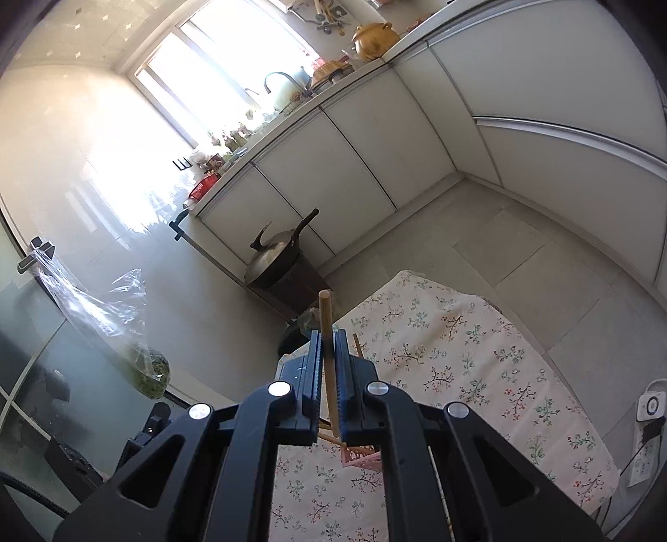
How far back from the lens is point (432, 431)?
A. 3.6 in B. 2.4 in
B
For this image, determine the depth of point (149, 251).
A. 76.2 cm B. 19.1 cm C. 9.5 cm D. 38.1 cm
A
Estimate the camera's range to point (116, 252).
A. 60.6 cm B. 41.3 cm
A
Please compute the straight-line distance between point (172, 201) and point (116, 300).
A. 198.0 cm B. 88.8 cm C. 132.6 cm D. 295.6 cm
B
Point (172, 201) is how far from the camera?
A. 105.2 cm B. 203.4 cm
A
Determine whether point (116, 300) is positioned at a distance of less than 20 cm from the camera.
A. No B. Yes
A
